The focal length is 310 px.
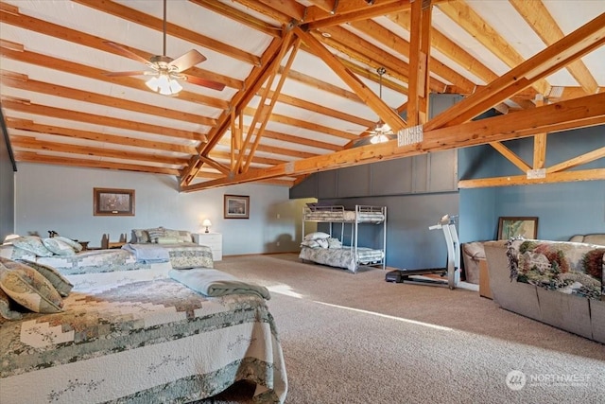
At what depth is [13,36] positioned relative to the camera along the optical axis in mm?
3943

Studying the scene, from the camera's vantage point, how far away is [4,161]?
506cm

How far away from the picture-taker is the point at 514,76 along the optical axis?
2.68 metres

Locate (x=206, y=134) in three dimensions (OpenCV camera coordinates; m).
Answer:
(-2.18, -1.52, 7.12)

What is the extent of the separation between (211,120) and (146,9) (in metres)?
2.89

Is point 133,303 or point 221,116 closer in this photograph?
point 133,303

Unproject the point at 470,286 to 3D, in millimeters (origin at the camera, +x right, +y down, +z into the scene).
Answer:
(3090, 1549, 5781)

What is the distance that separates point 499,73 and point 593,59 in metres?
1.15

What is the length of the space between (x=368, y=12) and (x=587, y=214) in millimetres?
6141

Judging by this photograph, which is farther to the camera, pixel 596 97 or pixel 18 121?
pixel 18 121

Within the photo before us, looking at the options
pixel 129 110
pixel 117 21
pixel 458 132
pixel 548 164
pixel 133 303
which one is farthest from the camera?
pixel 548 164

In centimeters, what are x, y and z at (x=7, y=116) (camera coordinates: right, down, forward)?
(-514, -148, 546)

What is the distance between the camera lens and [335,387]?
7.73 ft

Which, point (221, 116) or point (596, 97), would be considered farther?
point (221, 116)

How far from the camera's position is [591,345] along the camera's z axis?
306cm

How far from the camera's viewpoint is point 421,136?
3307 millimetres

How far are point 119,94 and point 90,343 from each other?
4830 millimetres

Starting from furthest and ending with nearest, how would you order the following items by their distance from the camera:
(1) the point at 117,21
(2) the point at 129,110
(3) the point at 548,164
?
(3) the point at 548,164
(2) the point at 129,110
(1) the point at 117,21

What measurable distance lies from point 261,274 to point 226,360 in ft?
15.1

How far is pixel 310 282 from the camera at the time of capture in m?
6.04

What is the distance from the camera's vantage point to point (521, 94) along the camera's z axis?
520 cm

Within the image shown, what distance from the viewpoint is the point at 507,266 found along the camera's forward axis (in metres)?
3.93

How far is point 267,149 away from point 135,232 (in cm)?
358
